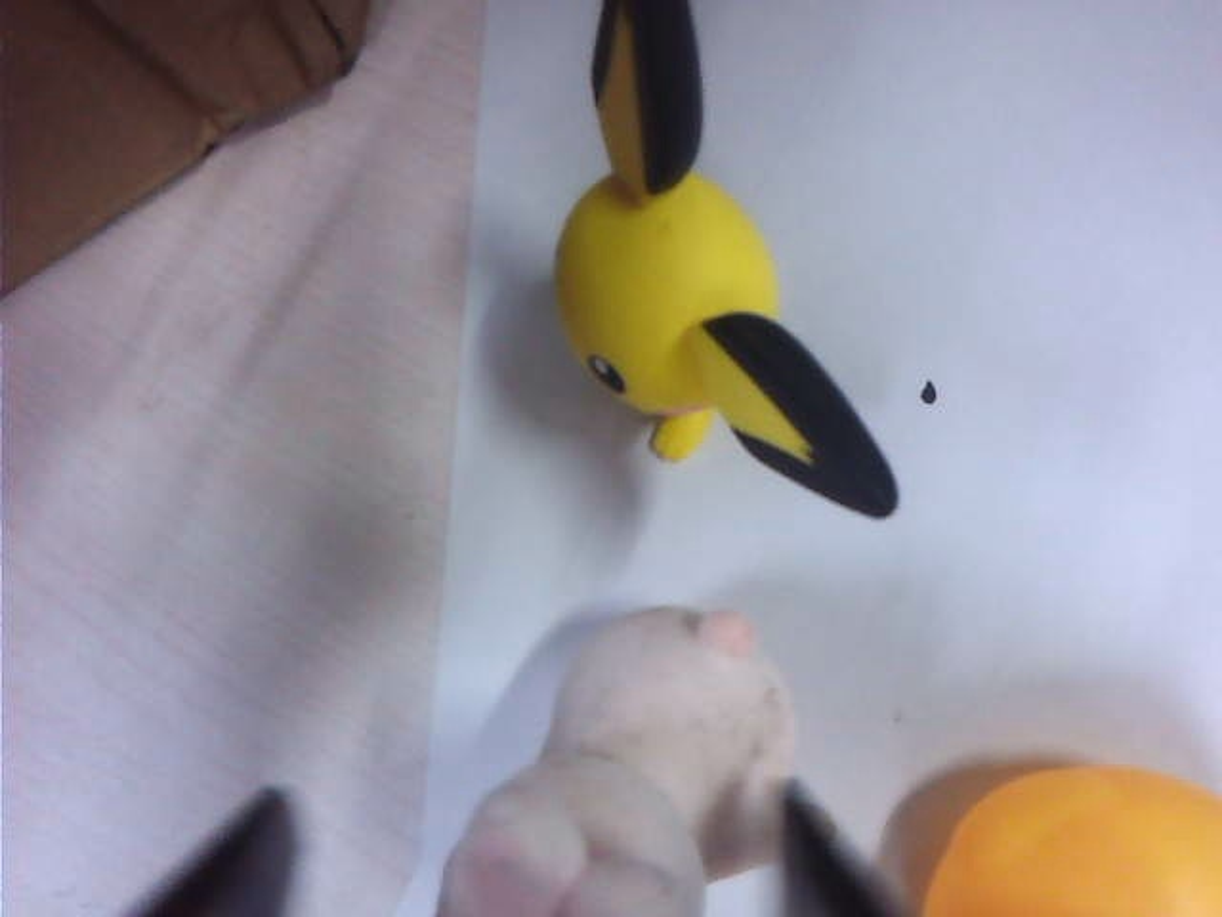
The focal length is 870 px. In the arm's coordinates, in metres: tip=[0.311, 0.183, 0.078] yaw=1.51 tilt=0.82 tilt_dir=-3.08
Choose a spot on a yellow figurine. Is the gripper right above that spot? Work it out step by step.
Yellow figurine: at (663, 266)
Where the gripper would land: (540, 793)
Offset right in the picture ~ 0.013 m
Offset up in the picture ~ 0.059 m
Picture right, in the arm's axes = (cos(yaw), sin(yaw)) = (cos(1.51), sin(1.51)) = (0.061, 0.998)
Picture up, in the arm's axes = (-sin(yaw), cos(yaw)) = (-0.998, 0.061)
Move = offset right * picture right + offset up * picture up = 0.013 * (0.061, 0.998) + 0.059 * (-0.998, 0.061) = (-0.058, 0.017) m
Target = tip + move = (0.311, 0.183) + (-0.058, 0.017) = (0.253, 0.200) m
Distance to move = sqrt((-0.058)**2 + 0.017**2) = 0.060 m
Lined up (within 0.02 m)? 0.060 >= 0.02, so no
